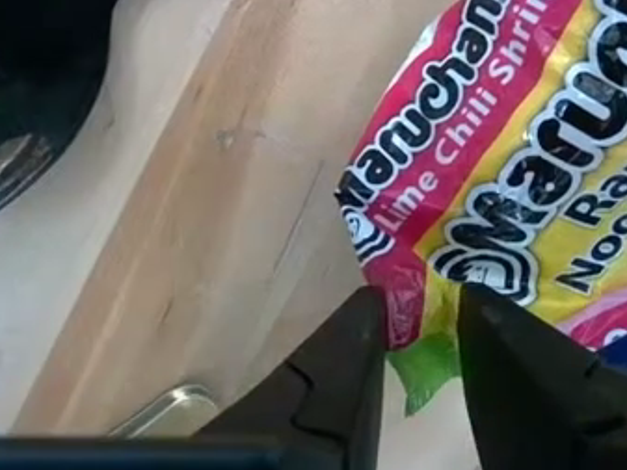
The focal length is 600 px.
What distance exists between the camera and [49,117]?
0.095 m

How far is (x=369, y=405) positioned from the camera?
7.5cm

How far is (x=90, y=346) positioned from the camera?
0.126 meters

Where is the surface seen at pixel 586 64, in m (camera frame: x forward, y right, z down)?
(0.090, 0.043, -0.027)

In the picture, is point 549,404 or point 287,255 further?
point 287,255

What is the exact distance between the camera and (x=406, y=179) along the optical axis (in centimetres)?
10.2

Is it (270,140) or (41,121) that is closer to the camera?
(41,121)

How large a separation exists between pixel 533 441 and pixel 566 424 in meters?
0.011

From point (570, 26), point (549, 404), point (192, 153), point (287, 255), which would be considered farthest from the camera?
point (287, 255)

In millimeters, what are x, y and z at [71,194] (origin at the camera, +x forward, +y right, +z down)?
(110, -42, -7)

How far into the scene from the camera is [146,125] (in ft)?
0.360

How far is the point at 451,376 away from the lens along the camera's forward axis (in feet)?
0.371

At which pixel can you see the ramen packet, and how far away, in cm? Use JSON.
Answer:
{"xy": [614, 123], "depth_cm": 9.1}

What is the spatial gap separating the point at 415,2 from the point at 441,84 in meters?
0.035

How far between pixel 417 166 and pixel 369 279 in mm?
22

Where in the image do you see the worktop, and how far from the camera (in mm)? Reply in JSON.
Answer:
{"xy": [205, 181], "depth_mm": 120}

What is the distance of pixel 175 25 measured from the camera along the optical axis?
0.103 metres

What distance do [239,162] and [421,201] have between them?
4.0 cm

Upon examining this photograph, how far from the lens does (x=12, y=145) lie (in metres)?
0.092
